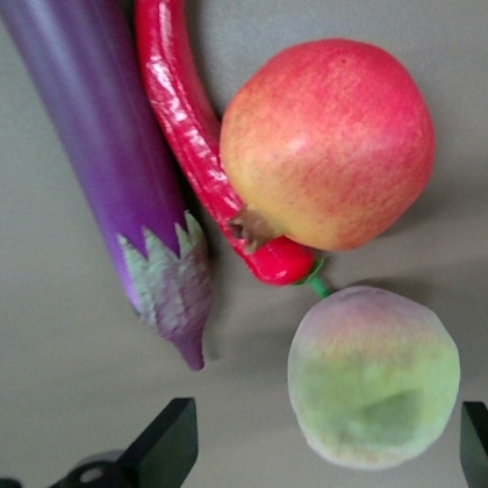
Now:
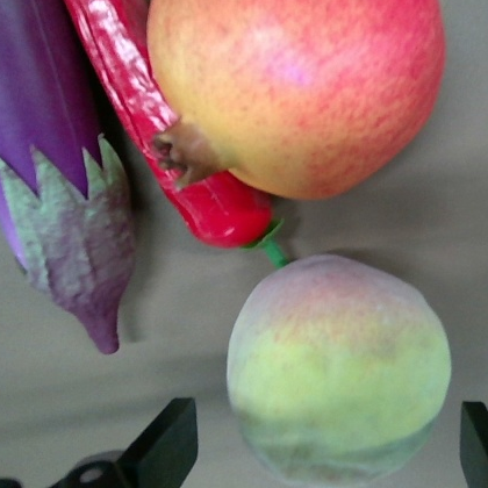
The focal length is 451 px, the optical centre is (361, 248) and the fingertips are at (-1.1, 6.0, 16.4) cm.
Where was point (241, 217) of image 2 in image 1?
[291, 263]
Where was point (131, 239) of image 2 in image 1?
[210, 283]
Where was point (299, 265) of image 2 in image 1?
[337, 297]
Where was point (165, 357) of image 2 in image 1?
[239, 370]
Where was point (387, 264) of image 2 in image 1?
[408, 288]
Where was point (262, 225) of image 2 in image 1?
[307, 267]
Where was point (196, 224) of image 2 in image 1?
[258, 271]
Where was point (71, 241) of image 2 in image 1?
[170, 290]
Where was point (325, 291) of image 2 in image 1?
[356, 319]
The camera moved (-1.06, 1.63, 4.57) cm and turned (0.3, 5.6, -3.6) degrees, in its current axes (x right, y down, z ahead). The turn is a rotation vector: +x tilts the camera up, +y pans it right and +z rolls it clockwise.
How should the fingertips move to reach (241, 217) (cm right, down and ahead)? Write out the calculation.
Same point in image 1: (291, 263)
Lens distortion: small
With the camera's turn undone = (291, 263) rotated by (-0.3, -5.6, 3.6) degrees = (244, 260)
Parallax in y = 260 − 217 = 43 px
Pixels from centre = 260 − 248 = 12 px
Depth = (focal length × move down − pixels from centre × move ahead) ÷ parallax = (451 × 1.63 − 12 × 4.57) ÷ 43 = (735.13 − 54.84) ÷ 43 = 680.29 ÷ 43 = 15.8 cm
Right of the camera = (x − centre x) × depth ÷ focal length = (241 − 361) × 15.8 ÷ 451 = -4.2 cm
Down from the camera = (y − centre y) × depth ÷ focal length = (217 − 248) × 15.8 ÷ 451 = -1.1 cm
Offset = (right, down, depth) − fingertips = (-4.2, -1.1, 15.8) − (-1.1, 6.0, 16.4) = (-3.1, -7.1, -0.6) cm
Would closing now pinch that exact spot? no
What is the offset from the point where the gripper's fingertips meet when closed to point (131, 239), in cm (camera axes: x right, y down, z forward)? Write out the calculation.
Same point in image 1: (210, 283)
Lens distortion: small
With the camera's turn undone = (210, 283) rotated by (-0.3, -5.6, 3.6) degrees = (157, 275)
Parallax in y = 275 − 239 = 36 px
Pixels from centre = 275 − 248 = 27 px
Depth = (focal length × move down − pixels from centre × move ahead) ÷ parallax = (451 × 1.63 − 27 × 4.57) ÷ 36 = (735.13 − 123.39) ÷ 36 = 611.74 ÷ 36 = 17.0 cm
Right of the camera = (x − centre x) × depth ÷ focal length = (131 − 361) × 17.0 ÷ 451 = -8.7 cm
Down from the camera = (y − centre y) × depth ÷ focal length = (239 − 248) × 17.0 ÷ 451 = -0.3 cm
Offset = (right, down, depth) − fingertips = (-8.7, -0.3, 17.0) − (-1.1, 6.0, 16.4) = (-7.6, -6.3, 0.6) cm
Would closing now pinch that exact spot? no
